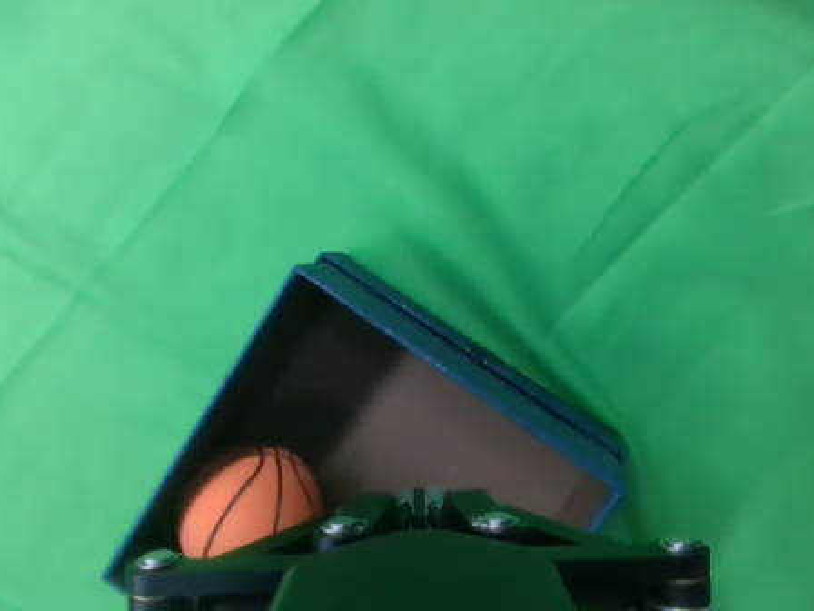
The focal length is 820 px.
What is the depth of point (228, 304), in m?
0.390
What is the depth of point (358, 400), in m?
0.380
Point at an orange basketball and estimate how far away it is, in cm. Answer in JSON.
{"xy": [249, 500], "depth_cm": 33.0}
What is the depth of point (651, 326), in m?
0.366
